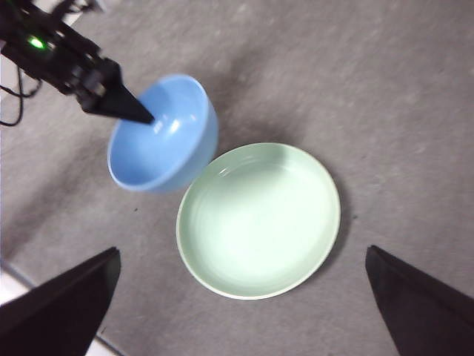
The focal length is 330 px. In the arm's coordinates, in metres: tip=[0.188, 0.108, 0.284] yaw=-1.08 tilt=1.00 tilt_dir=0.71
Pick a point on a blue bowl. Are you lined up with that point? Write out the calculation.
Blue bowl: pixel (163, 133)
Spot straight below the gripper: (327, 350)
Gap right in the picture ≈ -0.159 m
Gap up in the picture ≈ 0.235 m
Picture right, in the arm's axes = (cos(yaw), sin(yaw)) = (cos(-1.08), sin(-1.08)) = (0.471, -0.882)
Picture up, in the arm's axes = (-sin(yaw), cos(yaw)) = (0.882, 0.471)
Move = gap right × picture right + gap up × picture up = -0.159 × (0.471, -0.882) + 0.235 × (0.882, 0.471) = (0.132, 0.251) m
Goal = tip + move = (0.188, 0.108) + (0.132, 0.251) = (0.320, 0.359) m
Distance to move = √(0.132² + 0.251²) = 0.284 m
Lined up (within 0.02 m)? 0.284 ≥ 0.02, so no
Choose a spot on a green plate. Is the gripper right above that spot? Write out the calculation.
Green plate: pixel (258, 220)
Spot straight below the gripper: (327, 350)
Gap right in the picture ≈ -0.063 m
Gap up in the picture ≈ 0.144 m
Picture right, in the arm's axes = (cos(yaw), sin(yaw)) = (cos(-1.08), sin(-1.08)) = (0.471, -0.882)
Picture up, in the arm's axes = (-sin(yaw), cos(yaw)) = (0.882, 0.471)
Move = gap right × picture right + gap up × picture up = -0.063 × (0.471, -0.882) + 0.144 × (0.882, 0.471) = (0.097, 0.123) m
Goal = tip + move = (0.188, 0.108) + (0.097, 0.123) = (0.285, 0.231) m
Distance to move = √(0.097² + 0.123²) = 0.157 m
Lined up (within 0.02 m)? 0.157 ≥ 0.02, so no
